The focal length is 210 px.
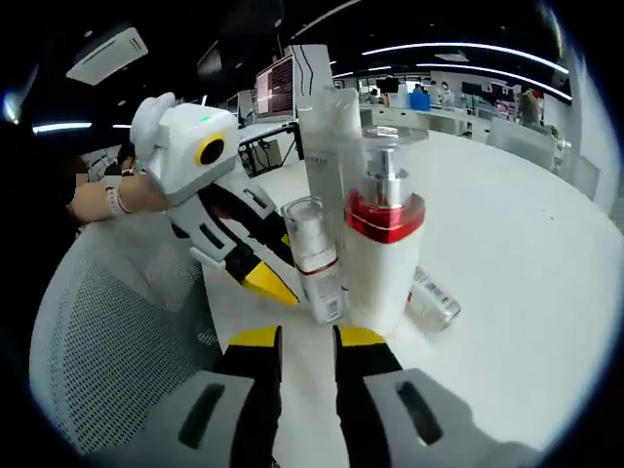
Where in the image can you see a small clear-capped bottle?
[314,258]

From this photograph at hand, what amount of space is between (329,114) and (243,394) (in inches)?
5.41

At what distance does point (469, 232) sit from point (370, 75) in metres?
6.059

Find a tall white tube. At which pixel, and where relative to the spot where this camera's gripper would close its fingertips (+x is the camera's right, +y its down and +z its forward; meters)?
[327, 136], offset (-0.001, -0.113, -0.015)

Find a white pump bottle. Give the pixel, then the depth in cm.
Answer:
[382,253], 10.0 cm

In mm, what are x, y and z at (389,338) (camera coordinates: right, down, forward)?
(72, 95, 158)

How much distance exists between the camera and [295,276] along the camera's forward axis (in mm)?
245

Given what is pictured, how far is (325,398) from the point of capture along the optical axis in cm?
12.6

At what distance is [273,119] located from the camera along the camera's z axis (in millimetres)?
677

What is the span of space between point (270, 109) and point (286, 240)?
2.290ft

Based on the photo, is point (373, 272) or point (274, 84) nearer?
point (373, 272)

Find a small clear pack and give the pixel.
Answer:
(434, 297)

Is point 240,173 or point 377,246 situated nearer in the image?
point 377,246

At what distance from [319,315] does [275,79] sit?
761 mm

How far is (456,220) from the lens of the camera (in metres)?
0.266

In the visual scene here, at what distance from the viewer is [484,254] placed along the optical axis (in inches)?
7.89

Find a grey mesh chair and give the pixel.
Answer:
(108, 341)

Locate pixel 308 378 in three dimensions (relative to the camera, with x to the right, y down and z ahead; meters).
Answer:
(-0.001, 0.123, 0.143)

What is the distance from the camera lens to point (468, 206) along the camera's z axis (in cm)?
29.1

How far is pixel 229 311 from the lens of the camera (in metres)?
0.215

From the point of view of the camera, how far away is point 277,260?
10.76 inches
